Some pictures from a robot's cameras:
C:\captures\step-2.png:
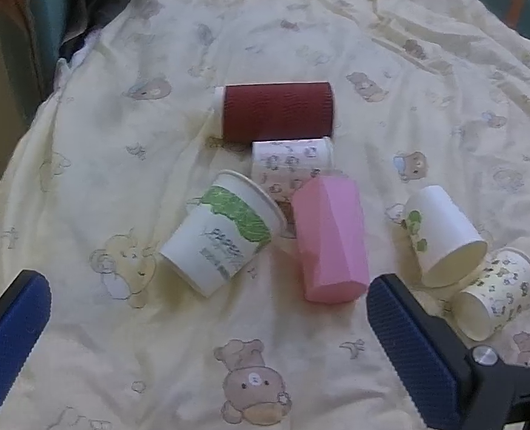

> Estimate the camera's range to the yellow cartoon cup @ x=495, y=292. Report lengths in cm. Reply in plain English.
28.0 cm.
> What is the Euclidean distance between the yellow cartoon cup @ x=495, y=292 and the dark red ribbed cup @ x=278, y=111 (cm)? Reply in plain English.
Around 27.9 cm.
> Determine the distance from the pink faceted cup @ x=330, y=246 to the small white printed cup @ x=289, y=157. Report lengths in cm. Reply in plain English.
It's about 9.3 cm.
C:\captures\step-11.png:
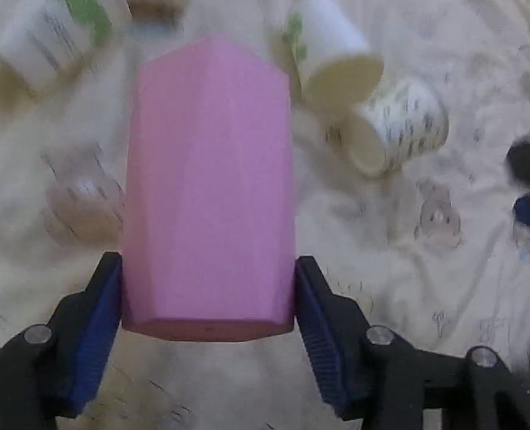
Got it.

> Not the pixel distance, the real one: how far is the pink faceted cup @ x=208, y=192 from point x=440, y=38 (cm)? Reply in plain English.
Roughly 46.1 cm.
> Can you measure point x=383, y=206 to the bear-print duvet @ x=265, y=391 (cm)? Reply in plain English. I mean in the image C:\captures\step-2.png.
Around 23.2 cm.
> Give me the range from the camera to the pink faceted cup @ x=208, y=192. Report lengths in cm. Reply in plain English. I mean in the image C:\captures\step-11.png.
Roughly 9.9 cm.
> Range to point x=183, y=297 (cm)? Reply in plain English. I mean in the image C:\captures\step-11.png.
9.0 cm from the camera.
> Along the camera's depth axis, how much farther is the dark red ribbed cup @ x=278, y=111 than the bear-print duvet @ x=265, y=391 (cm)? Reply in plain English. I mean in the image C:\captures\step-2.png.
The gap is 12.5 cm.
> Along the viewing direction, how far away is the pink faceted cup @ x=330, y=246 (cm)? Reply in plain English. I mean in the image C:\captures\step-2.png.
29.3 cm.
